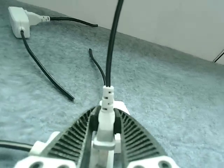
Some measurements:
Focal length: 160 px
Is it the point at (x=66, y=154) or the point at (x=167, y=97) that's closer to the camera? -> The point at (x=66, y=154)
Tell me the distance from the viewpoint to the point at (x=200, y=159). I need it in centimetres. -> 16.8 centimeters
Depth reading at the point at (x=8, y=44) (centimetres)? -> 21.6 centimeters
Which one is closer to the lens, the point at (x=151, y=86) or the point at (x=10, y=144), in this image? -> The point at (x=10, y=144)
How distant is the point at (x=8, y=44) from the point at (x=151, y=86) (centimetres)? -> 21.5 centimeters
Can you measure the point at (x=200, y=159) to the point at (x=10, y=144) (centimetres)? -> 17.8 centimeters
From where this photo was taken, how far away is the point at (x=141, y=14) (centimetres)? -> 37.6 centimeters
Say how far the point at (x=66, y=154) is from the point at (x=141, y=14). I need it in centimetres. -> 36.9 centimeters
